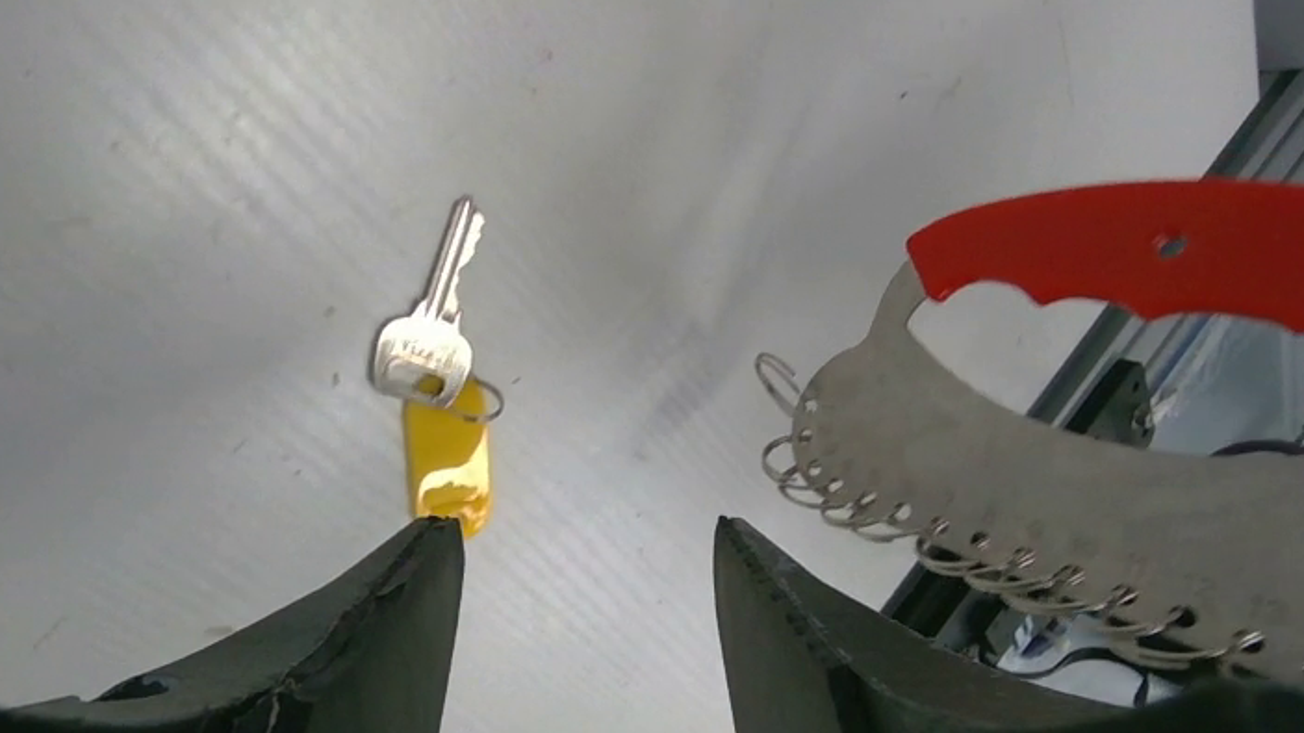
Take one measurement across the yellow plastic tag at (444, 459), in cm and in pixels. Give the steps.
True span ≈ 2.2 cm
Edge pixels: (407, 462), (487, 457)
Apparent span = √((487 − 407)² + (462 − 457)²) = 80 px
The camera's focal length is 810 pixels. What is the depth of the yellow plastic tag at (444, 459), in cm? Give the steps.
Depth = focal length × true span / apparent span = 810 × 2.2 / 80 = 22.3 cm
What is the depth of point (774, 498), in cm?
29.9
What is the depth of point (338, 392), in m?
0.20
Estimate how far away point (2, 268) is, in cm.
15.7
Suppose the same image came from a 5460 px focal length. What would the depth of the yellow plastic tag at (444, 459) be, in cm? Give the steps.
Depth = focal length × true span / apparent span = 5460 × 2.2 / 80 = 150.2 cm
